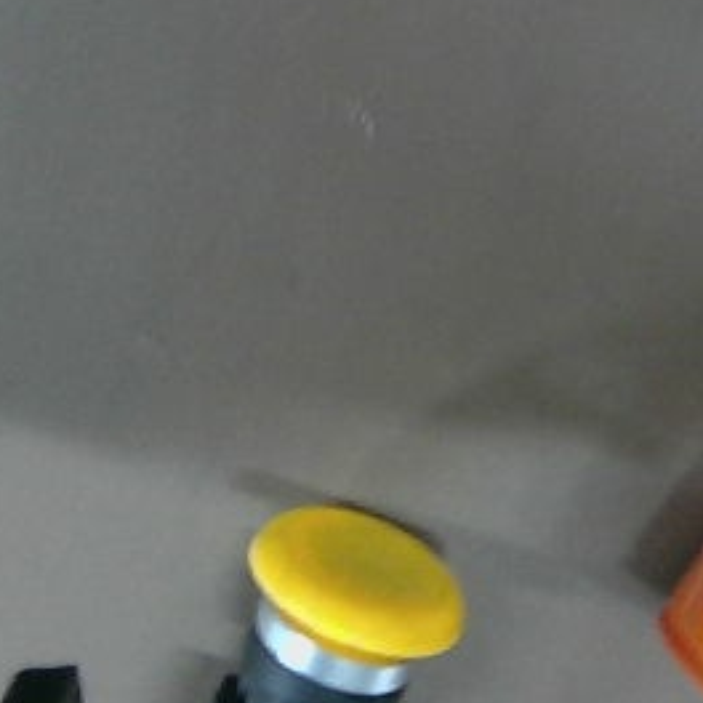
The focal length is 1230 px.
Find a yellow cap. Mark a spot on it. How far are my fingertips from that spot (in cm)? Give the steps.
Where the fingertips would meet: pixel (467, 681), depth ≈ 16.0 cm
Yellow cap: pixel (350, 579), depth ≈ 20.5 cm
Ahead = object depth − fingertip depth = 20.5 − 16.0 = 4.5 cm
Right of the fingertips ≈ -1.6 cm
Down from the fingertips ≈ -0.1 cm
Distance = √(ahead² + right² + down²) = √(4.5² + (-1.6)² + (-0.1)²) = 4.8 cm
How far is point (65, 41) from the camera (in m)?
0.220
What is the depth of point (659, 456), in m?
0.228
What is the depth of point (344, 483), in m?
0.230
